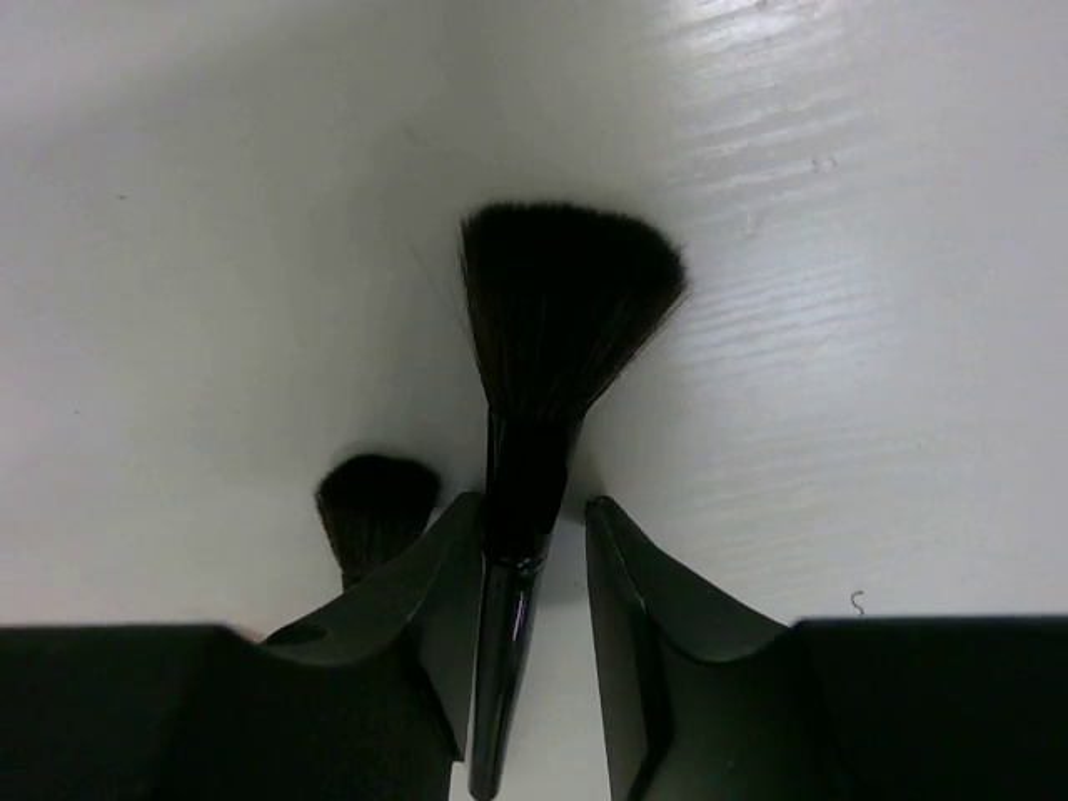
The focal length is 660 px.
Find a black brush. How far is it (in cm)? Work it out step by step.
Position in the image: (376, 501)
Edge pixels: (329, 536), (431, 469)
Size in the image = √((431 − 329)² + (536 − 469)²) = 122 px
True size ≈ 2.7 cm
Distance from the camera = focal length × true size ÷ size in the image = 660 × 2.7 ÷ 122 = 14.6 cm
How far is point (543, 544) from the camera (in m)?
0.140
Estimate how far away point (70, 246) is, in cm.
11.9
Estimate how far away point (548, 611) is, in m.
0.172
